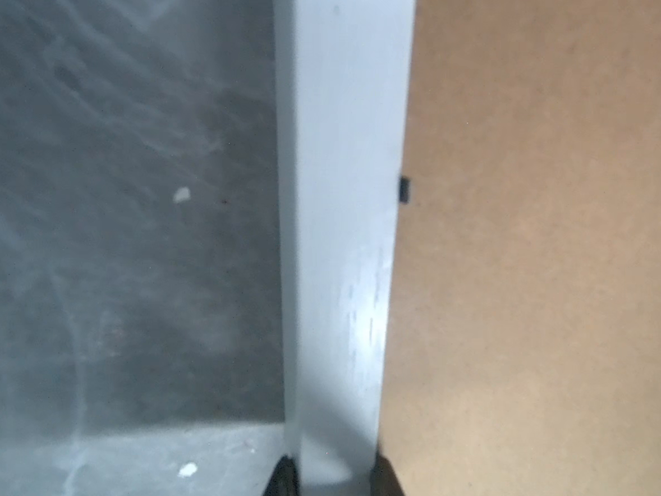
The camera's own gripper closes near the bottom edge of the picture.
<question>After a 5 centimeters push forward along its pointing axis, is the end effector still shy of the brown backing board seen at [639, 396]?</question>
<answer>nope</answer>
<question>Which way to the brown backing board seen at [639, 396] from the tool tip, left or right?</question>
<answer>In the photo, the brown backing board seen at [639, 396] is found to the right of the gripper.</answer>
